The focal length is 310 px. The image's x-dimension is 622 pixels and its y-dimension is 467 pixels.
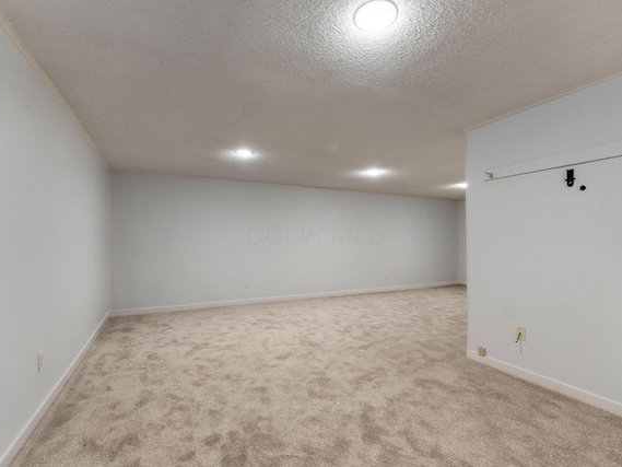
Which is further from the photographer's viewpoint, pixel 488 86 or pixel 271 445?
pixel 488 86

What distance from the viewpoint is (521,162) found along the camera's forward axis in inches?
107

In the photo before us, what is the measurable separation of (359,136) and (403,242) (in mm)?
4726

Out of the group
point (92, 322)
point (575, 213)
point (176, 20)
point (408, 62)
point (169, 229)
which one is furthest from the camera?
point (169, 229)

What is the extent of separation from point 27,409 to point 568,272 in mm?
3876

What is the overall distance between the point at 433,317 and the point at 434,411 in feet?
9.37

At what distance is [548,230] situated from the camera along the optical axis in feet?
8.40

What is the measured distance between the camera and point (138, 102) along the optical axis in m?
2.60

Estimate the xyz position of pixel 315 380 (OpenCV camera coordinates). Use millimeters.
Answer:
(38, 1264, 2682)

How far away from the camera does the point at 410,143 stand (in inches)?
146

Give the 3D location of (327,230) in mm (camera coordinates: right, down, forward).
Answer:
(357, -74, 6742)

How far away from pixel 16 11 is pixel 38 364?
2078mm

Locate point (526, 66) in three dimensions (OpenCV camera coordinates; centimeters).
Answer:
(142, -111, 203)

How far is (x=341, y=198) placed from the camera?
6945 millimetres

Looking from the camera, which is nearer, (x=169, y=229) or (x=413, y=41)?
(x=413, y=41)

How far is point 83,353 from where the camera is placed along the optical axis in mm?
3209

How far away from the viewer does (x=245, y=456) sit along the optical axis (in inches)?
67.9

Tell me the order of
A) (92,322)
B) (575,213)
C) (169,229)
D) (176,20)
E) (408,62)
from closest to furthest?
1. (176,20)
2. (408,62)
3. (575,213)
4. (92,322)
5. (169,229)

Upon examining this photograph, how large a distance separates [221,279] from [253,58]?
441 cm

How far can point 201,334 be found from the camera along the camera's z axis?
4030 mm

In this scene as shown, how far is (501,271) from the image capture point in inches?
114

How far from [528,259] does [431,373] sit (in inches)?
52.0

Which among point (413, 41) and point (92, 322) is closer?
point (413, 41)
